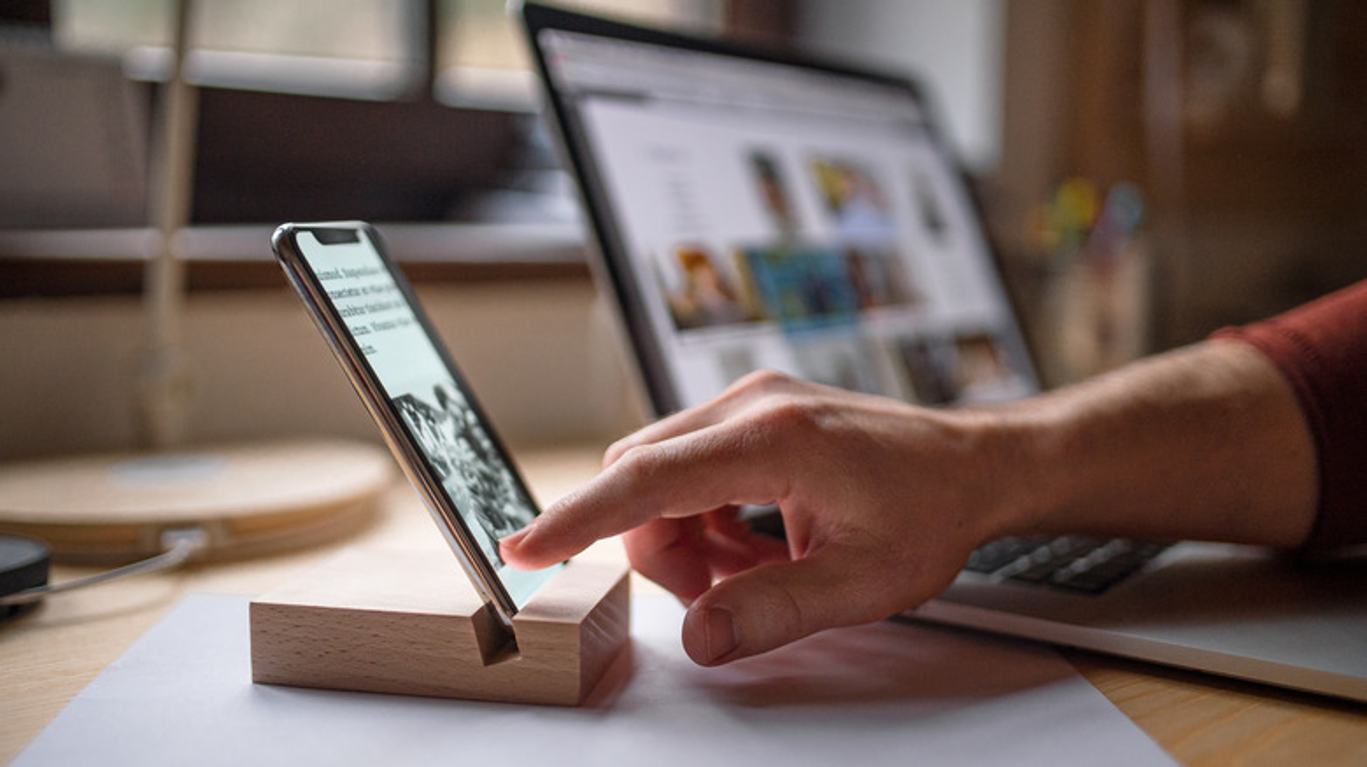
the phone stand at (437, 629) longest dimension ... 11.0 cm
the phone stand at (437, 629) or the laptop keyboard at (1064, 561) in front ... The phone stand
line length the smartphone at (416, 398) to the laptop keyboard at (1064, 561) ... 23.9 cm
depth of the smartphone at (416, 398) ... 43.8 cm
